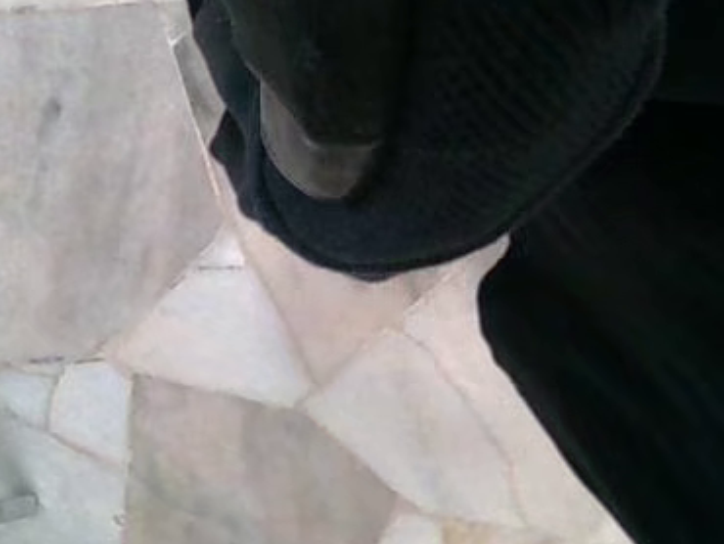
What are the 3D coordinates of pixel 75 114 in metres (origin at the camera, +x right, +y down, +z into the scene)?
(-0.241, -0.134, 0.652)

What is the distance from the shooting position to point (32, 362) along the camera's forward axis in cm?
76.0

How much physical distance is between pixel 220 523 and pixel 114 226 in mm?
343

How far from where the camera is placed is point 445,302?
0.749 metres

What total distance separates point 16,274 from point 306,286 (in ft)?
0.872

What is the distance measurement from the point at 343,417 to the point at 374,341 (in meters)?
0.090

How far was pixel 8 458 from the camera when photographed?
806mm

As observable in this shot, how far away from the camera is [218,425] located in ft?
2.586

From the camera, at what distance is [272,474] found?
2.665 feet

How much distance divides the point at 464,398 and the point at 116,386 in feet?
1.128

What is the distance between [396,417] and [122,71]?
41.8cm

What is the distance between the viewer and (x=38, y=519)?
83.6 cm

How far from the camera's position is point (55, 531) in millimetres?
840

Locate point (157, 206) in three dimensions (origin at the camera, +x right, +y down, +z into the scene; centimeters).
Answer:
(-18.0, -5.9, 69.1)

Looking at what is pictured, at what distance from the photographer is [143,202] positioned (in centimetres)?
68.9

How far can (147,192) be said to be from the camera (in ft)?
2.244

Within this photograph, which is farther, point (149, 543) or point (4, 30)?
point (149, 543)

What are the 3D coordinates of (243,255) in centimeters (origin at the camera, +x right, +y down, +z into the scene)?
(-10.7, -1.7, 71.3)

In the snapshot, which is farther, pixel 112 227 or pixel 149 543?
pixel 149 543

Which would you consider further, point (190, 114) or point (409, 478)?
point (409, 478)

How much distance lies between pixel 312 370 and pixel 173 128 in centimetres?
26.7
